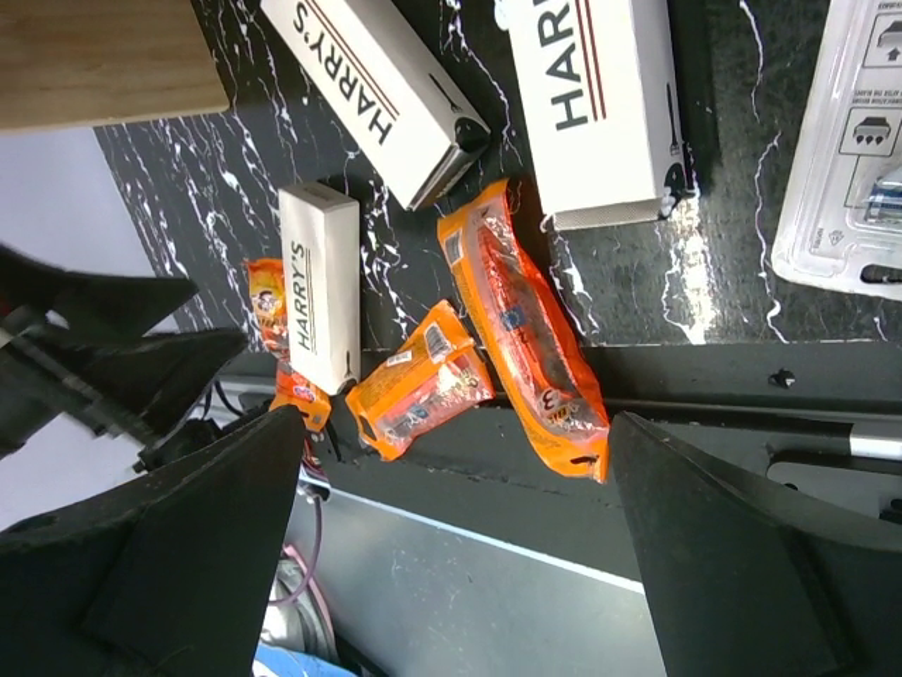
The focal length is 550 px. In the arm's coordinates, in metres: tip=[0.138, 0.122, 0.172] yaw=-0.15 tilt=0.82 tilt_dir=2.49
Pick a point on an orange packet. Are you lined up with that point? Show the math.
Orange packet: pixel (553, 388)
Going straight down, the gripper lands at: (694, 257)
Gap right in the image ≈ -0.053 m
Gap up in the image ≈ -0.084 m
Image right, in the arm's axes = (cos(yaw), sin(yaw)) = (cos(-0.15), sin(-0.15)) = (0.989, -0.149)
Image up, in the arm's axes = (-sin(yaw), cos(yaw)) = (0.149, 0.989)
Move = gap right * image right + gap up * image up = -0.053 * (0.989, -0.149) + (-0.084) * (0.149, 0.989) = (-0.065, -0.075) m
Goal = tip + move = (0.138, 0.122) + (-0.065, -0.075) = (0.073, 0.047) m
Length of the move = sqrt((-0.065)^2 + (-0.075)^2) = 0.099 m
Lined up (within 0.02 m)? 0.099 >= 0.02, so no
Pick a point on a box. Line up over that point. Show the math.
Box: pixel (384, 83)
Going straight down, the gripper lands at: (694, 257)
Gap right in the image ≈ -0.166 m
Gap up in the image ≈ 0.068 m
Image right, in the arm's axes = (cos(yaw), sin(yaw)) = (cos(-0.15), sin(-0.15)) = (0.989, -0.149)
Image up, in the arm's axes = (-sin(yaw), cos(yaw)) = (0.149, 0.989)
Move = gap right * image right + gap up * image up = -0.166 * (0.989, -0.149) + 0.068 * (0.149, 0.989) = (-0.154, 0.092) m
Goal = tip + move = (0.138, 0.122) + (-0.154, 0.092) = (-0.016, 0.214) m
Length of the move = sqrt((-0.154)^2 + 0.092^2) = 0.179 m
Lined up to begin with (within 0.02 m)? 0.179 >= 0.02, so no
